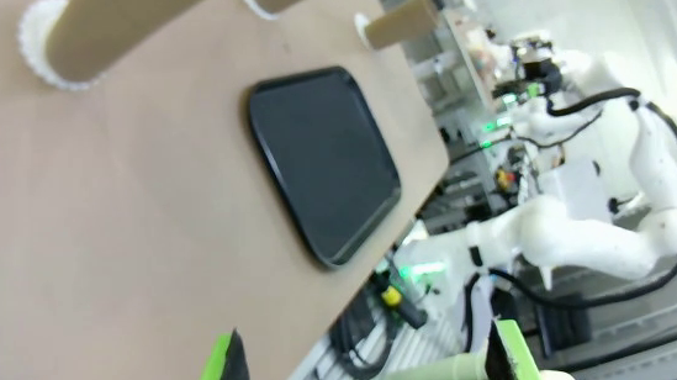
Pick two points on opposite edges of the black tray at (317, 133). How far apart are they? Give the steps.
True size ≈ 26.2 cm
Edges: (289, 77), (366, 237)
Apparent size = √((366 - 289)² + (237 - 77)²) = 178 px
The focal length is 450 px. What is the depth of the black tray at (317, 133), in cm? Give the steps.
Depth = focal length × true size / apparent size = 450 × 26.2 / 178 = 66.2 cm
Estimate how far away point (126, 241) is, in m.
0.347
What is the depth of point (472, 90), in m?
2.485
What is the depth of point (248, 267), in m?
0.458
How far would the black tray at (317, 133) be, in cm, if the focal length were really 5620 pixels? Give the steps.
Depth = focal length × true size / apparent size = 5620 × 26.2 / 178 = 827.2 cm
